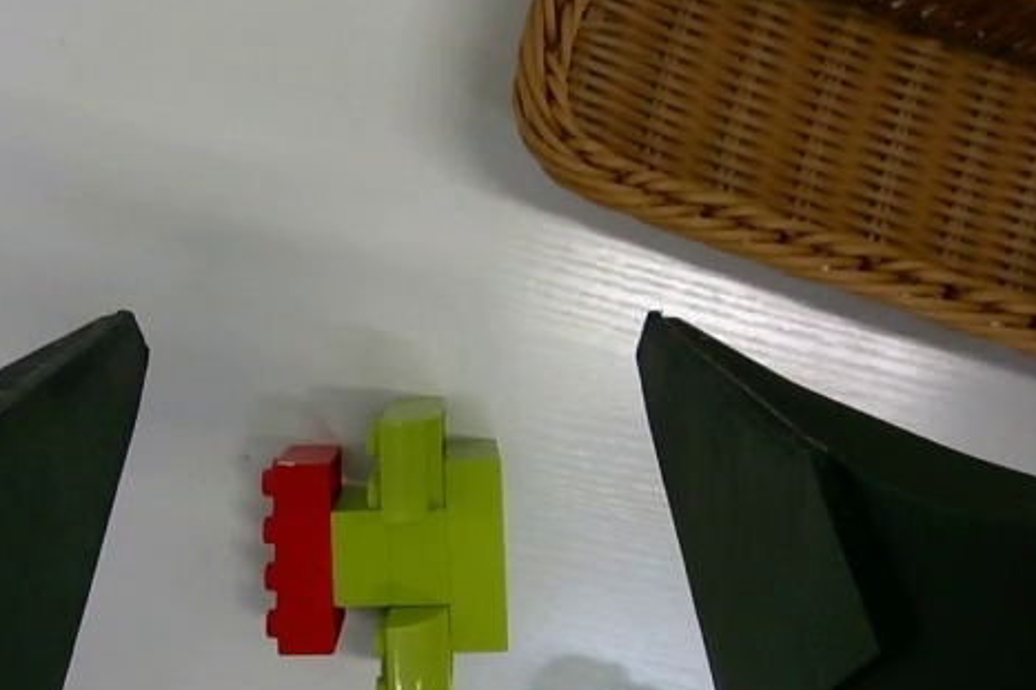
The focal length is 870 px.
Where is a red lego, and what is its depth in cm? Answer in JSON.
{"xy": [302, 478], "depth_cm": 28.8}
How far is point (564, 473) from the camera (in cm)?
31.6
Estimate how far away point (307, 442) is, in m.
0.32
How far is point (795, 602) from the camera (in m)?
0.09
